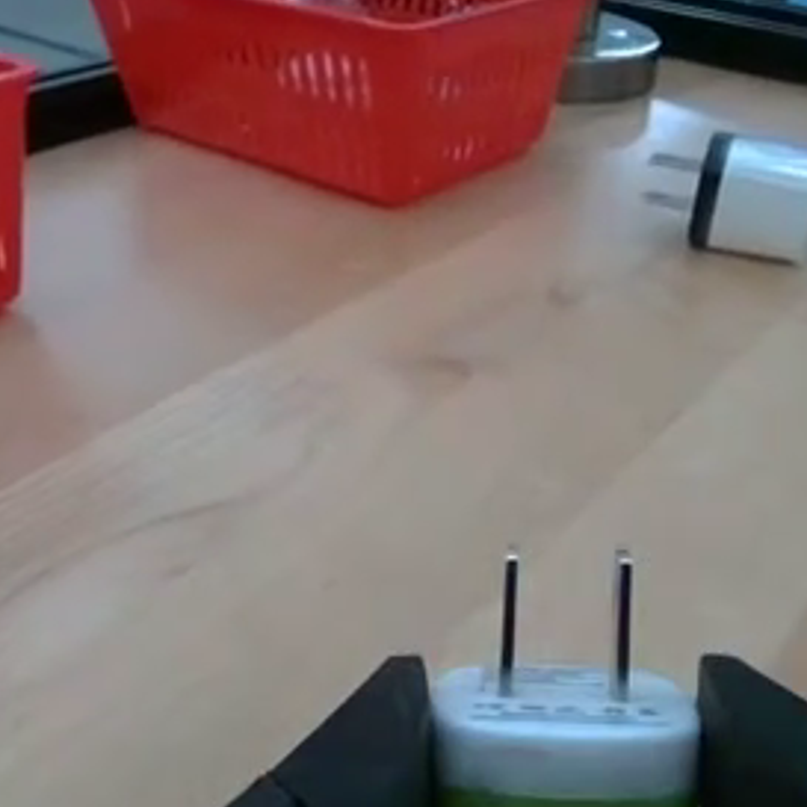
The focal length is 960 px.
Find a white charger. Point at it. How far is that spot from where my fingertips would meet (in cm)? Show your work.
Where the fingertips would meet: pixel (557, 691), depth ≈ 11.0 cm
White charger: pixel (752, 199), depth ≈ 27.2 cm
Forward = object depth − fingertip depth = 27.2 − 11.0 = 16.2 cm
Right of the fingertips ≈ 7.1 cm
Down from the fingertips ≈ -11.2 cm
Distance = √(forward² + right² + down²) = √(16.2² + 7.1² + (-11.2)²) = 20.9 cm
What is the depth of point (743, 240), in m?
0.28
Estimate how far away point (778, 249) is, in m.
0.28
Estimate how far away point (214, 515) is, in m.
0.18
